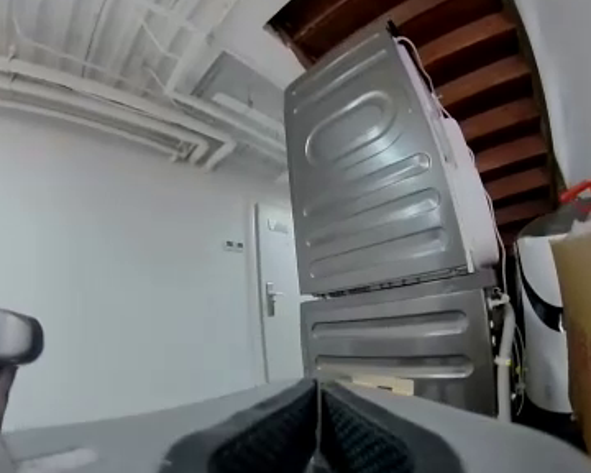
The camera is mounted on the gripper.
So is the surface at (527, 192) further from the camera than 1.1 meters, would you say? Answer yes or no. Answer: Yes.
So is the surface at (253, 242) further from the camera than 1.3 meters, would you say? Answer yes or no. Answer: Yes.
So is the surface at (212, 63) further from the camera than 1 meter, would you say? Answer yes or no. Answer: Yes.
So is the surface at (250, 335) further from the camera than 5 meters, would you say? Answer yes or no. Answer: No.
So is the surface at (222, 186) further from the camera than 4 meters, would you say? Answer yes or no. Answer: No.
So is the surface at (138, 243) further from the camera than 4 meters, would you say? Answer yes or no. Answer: No.
